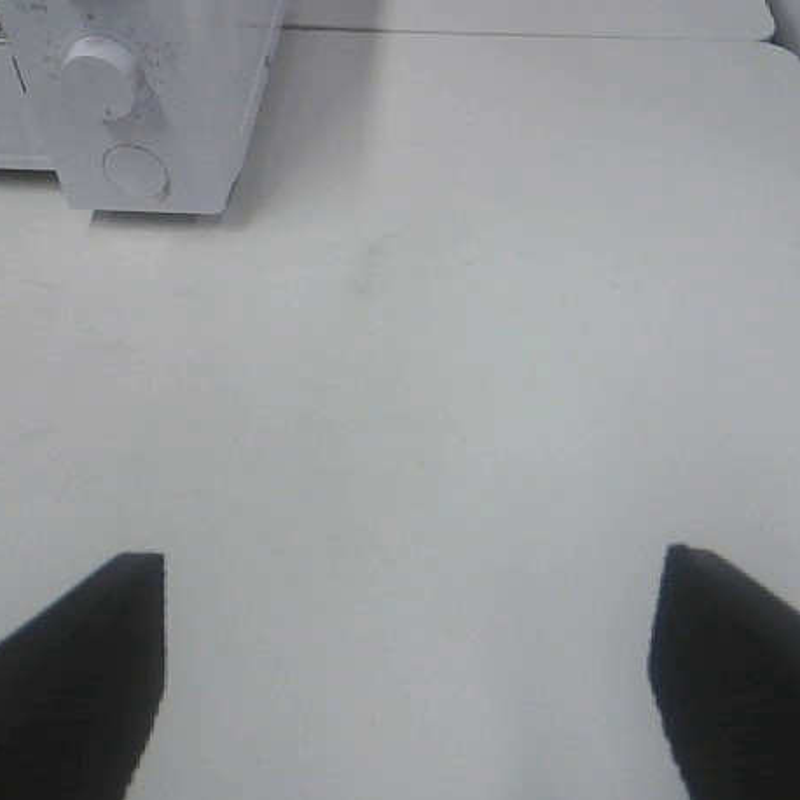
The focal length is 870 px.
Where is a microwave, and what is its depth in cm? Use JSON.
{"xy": [128, 96], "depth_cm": 44.0}
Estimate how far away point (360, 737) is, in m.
0.341
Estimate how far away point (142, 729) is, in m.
0.110
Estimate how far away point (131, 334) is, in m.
0.478
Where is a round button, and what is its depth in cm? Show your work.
Pixel: (102, 70)
Endpoints: (75, 106), (129, 51)
Size in the image = √((129 − 75)² + (106 − 51)²) = 77 px
Actual size ≈ 4.0 cm
Depth = focal length × actual size ÷ size in the image = 870 × 4.0 ÷ 77 = 45.2 cm
